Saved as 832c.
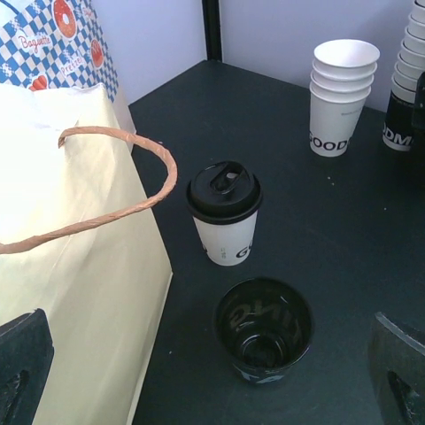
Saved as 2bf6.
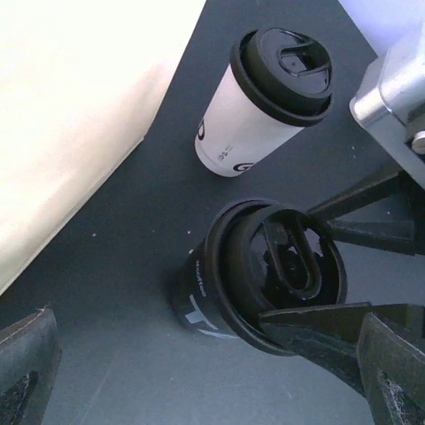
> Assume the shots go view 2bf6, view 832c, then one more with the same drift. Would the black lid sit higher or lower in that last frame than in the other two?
lower
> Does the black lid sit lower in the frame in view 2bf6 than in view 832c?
no
